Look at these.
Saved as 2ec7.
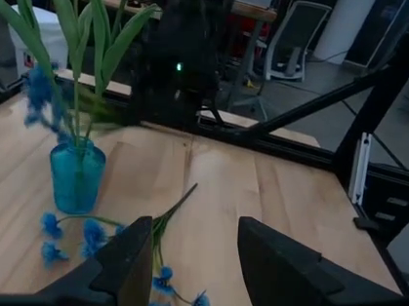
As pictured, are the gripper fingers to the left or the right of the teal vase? Right.
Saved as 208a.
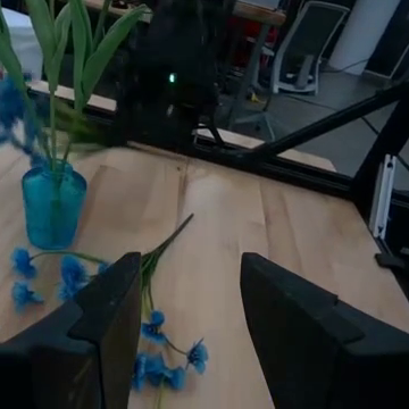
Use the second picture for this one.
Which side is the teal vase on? Left.
